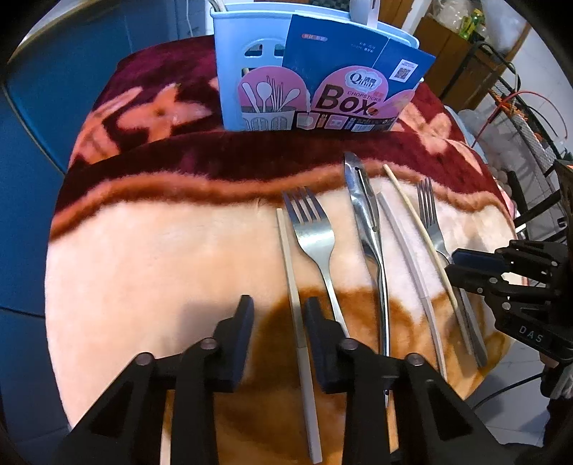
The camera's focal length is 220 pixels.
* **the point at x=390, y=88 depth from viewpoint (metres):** 0.130
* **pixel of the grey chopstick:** x=412, y=260
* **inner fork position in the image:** x=312, y=236
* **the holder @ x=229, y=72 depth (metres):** 0.117
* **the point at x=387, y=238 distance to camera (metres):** 0.151
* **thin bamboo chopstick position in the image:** x=428, y=238
